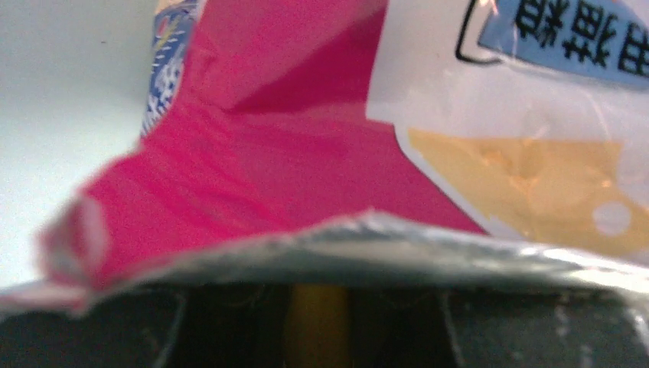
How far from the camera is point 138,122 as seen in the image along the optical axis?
0.19 metres

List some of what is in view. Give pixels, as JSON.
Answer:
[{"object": "yellow scoop", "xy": [317, 323]}]

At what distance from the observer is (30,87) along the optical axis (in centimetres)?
15.4

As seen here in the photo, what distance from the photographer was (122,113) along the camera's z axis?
18.5cm

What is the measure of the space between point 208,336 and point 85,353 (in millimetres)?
11

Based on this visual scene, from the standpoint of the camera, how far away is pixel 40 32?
0.15 m

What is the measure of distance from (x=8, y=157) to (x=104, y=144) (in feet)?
0.13

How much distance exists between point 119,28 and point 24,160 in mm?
84

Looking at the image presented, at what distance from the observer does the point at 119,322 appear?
1.25 inches

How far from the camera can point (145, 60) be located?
0.629 ft

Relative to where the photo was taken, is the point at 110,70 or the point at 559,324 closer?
the point at 559,324

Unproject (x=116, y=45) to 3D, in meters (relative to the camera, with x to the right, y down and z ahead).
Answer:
(-0.116, -0.077, 0.180)

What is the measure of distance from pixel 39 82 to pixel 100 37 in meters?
0.04

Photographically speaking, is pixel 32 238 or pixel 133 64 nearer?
pixel 32 238

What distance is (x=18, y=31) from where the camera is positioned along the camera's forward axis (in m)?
0.15

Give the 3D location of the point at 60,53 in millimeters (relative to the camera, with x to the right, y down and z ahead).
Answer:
(-132, -65, 161)

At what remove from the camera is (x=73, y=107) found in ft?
0.55

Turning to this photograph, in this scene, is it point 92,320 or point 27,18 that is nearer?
point 92,320
